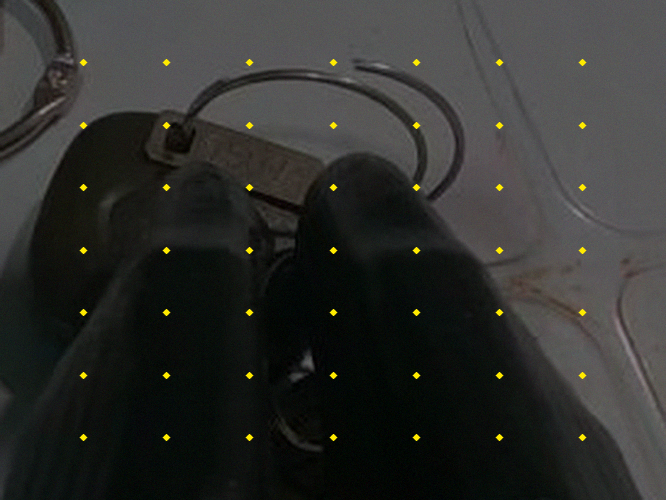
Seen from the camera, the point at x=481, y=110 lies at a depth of 14.9 cm.
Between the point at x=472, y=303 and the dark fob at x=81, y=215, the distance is 5.7 cm.
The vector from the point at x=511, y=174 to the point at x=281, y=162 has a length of 3.3 cm.
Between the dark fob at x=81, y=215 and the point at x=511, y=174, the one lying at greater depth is the point at x=511, y=174.
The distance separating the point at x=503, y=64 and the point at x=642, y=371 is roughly 5.3 cm.
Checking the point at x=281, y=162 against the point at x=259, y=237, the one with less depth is the point at x=259, y=237.
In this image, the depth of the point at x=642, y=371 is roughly 12.9 cm.
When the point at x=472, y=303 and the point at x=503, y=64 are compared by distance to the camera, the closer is the point at x=472, y=303.
